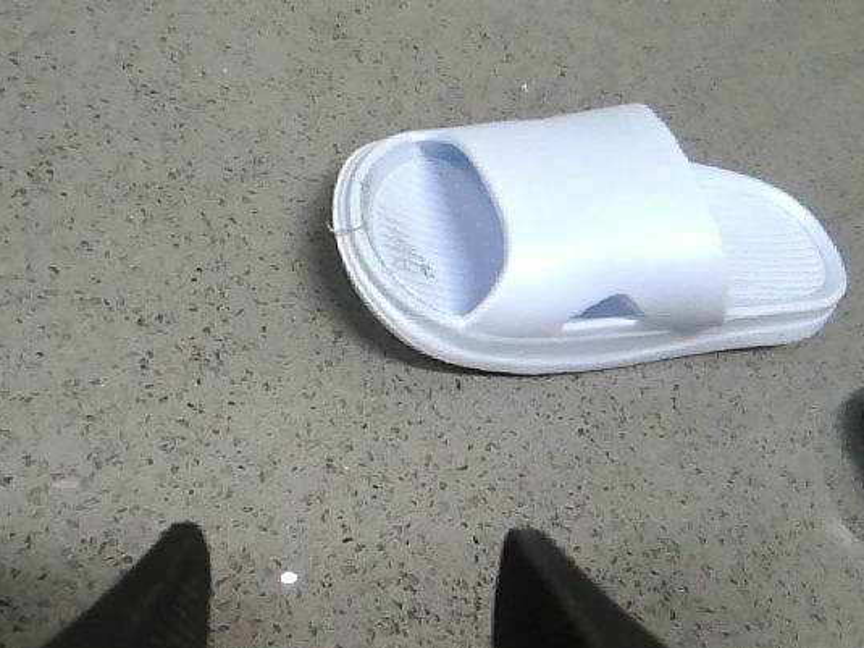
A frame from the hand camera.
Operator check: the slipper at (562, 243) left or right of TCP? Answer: right
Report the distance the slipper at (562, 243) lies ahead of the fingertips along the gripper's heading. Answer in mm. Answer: 145
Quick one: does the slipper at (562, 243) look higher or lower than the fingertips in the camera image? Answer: higher
